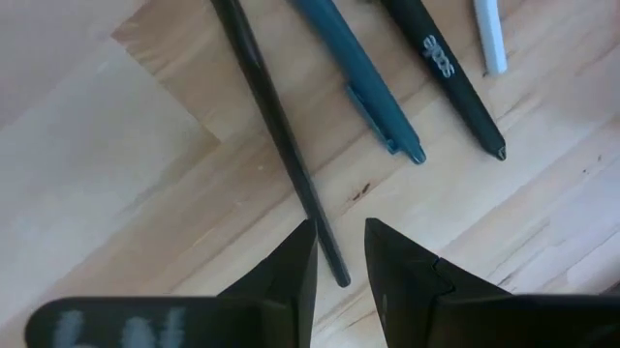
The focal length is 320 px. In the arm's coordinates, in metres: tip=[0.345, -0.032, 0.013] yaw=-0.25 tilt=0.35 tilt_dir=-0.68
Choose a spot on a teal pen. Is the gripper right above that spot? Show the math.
Teal pen: pixel (360, 79)
Spot straight below the gripper: (317, 192)
Offset right in the picture ~ 0.014 m
Offset up in the picture ~ 0.045 m
Picture right, in the arm's axes = (cos(yaw), sin(yaw)) = (cos(-0.25), sin(-0.25)) = (0.969, -0.247)
Picture up, in the arm's axes = (-sin(yaw), cos(yaw)) = (0.247, 0.969)
Move = offset right * picture right + offset up * picture up = 0.014 * (0.969, -0.247) + 0.045 * (0.247, 0.969) = (0.025, 0.040) m
Goal = tip + move = (0.345, -0.032) + (0.025, 0.040) = (0.370, 0.008) m
Distance to move = sqrt(0.025**2 + 0.040**2) = 0.047 m
Lined up (within 0.02 m)? 0.047 >= 0.02, so no
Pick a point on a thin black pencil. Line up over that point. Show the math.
Thin black pencil: pixel (276, 136)
Spot straight below the gripper: (317, 192)
Offset right in the picture ~ -0.016 m
Offset up in the picture ~ 0.026 m
Picture right, in the arm's axes = (cos(yaw), sin(yaw)) = (cos(-0.25), sin(-0.25)) = (0.969, -0.247)
Picture up, in the arm's axes = (-sin(yaw), cos(yaw)) = (0.247, 0.969)
Move = offset right * picture right + offset up * picture up = -0.016 * (0.969, -0.247) + 0.026 * (0.247, 0.969) = (-0.009, 0.029) m
Goal = tip + move = (0.345, -0.032) + (-0.009, 0.029) = (0.336, -0.003) m
Distance to move = sqrt((-0.009)**2 + 0.029**2) = 0.030 m
Lined up to begin with (within 0.02 m)? 0.030 >= 0.02, so no
